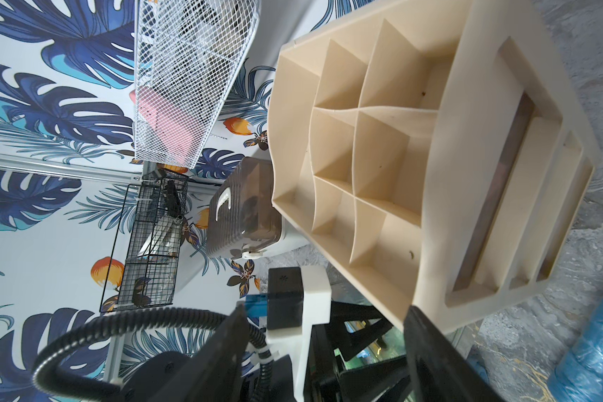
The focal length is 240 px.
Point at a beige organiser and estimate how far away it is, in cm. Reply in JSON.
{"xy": [435, 153], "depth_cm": 9.6}
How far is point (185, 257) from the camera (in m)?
0.809
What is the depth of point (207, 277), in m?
0.832
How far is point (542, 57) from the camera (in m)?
0.113
